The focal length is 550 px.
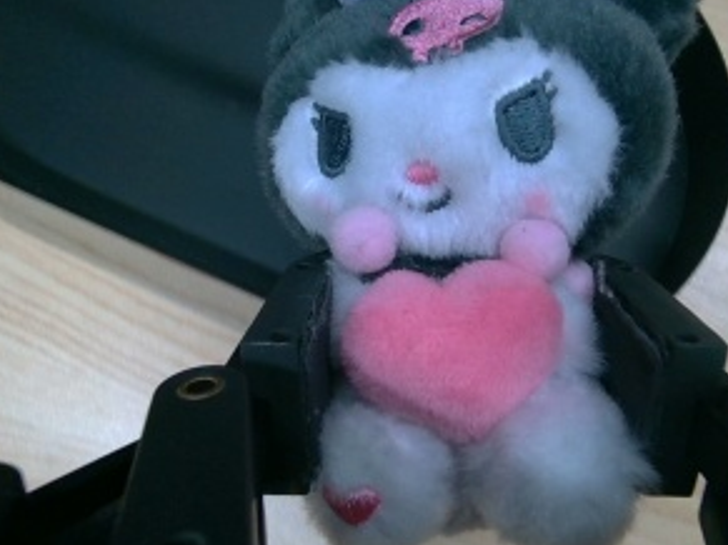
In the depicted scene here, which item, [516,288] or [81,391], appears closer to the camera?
[516,288]

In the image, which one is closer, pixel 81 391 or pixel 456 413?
pixel 456 413

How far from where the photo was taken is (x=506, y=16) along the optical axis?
71 mm

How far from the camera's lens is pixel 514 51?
0.071m

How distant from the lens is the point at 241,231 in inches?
7.65

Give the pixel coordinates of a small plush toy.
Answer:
[461,263]

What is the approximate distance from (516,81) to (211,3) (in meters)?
0.174

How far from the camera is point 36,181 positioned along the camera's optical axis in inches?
8.03

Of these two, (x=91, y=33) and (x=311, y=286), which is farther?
(x=91, y=33)

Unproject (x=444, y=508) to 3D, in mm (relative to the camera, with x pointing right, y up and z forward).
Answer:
(10, -30, 69)

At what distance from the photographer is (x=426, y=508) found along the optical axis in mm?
68

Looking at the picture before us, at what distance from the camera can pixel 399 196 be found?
0.077 metres

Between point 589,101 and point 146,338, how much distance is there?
0.169 meters

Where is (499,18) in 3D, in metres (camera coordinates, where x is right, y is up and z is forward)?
(0.018, 0.034, 0.072)

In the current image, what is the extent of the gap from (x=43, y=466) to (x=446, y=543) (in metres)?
0.136

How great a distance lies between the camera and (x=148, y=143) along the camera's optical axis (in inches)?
7.98

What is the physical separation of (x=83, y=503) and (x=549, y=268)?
6.4cm

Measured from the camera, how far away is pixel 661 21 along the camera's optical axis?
0.078m
